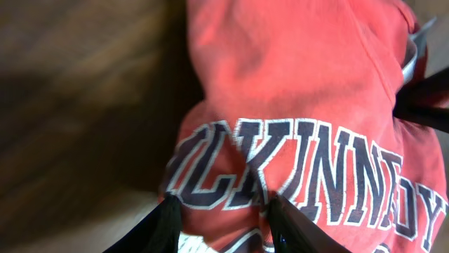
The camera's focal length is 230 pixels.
Where does the T-shirt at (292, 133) sit laterally compared with the fingertips?
[a] 3.0 centimetres to the left
[b] 3.0 centimetres to the right
b
Along the tool's pointing axis, how far past the tip is the T-shirt?
1.7 centimetres
